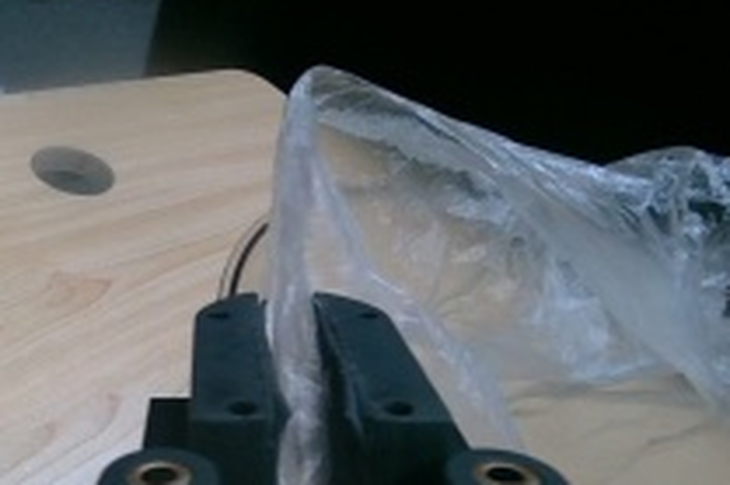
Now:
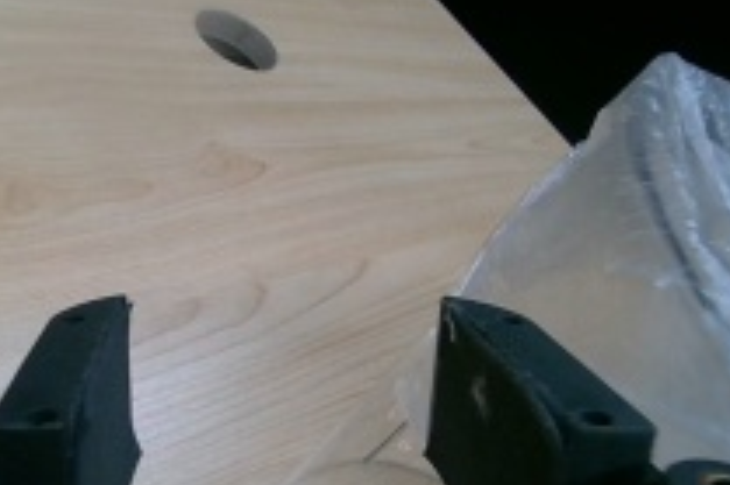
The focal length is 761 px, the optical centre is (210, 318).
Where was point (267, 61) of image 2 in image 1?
[105, 182]
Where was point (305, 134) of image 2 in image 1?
[147, 242]
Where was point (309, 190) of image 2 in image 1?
[154, 294]
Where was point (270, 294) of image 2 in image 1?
[123, 401]
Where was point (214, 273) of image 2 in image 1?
[67, 395]
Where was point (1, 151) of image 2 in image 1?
out of view
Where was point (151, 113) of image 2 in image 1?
out of view
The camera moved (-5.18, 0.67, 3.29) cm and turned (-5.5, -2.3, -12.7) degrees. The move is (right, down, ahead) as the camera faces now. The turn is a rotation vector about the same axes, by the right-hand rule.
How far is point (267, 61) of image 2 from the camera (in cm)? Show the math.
Match in image 1: (105, 182)
Lens distortion: small
With the camera's turn undone = (105, 182) rotated by (5.5, 2.3, 12.7) degrees = (175, 89)
Shift in x = 175 − 267 = -92 px
Pixels from centre = 175 − 210 = -35 px
Depth = (focal length × move right − pixels from centre × move ahead) / shift = (761 × (-5.18) − (-35) × 3.29) / (-92) = (-3941.98 − (-115.15)) / (-92) = -3826.83 / (-92) = 41.6 cm
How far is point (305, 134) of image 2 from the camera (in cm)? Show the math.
Match in image 1: (147, 242)
Lens distortion: small
With the camera's turn undone = (147, 242) rotated by (5.5, 2.3, 12.7) degrees = (203, 159)
Shift in x = 203 − 305 = -102 px
Pixels from centre = 203 − 210 = -7 px
Depth = (focal length × move right − pixels from centre × move ahead) / shift = (761 × (-5.18) − (-7) × 3.29) / (-102) = (-3941.98 − (-23.03)) / (-102) = -3918.95 / (-102) = 38.4 cm
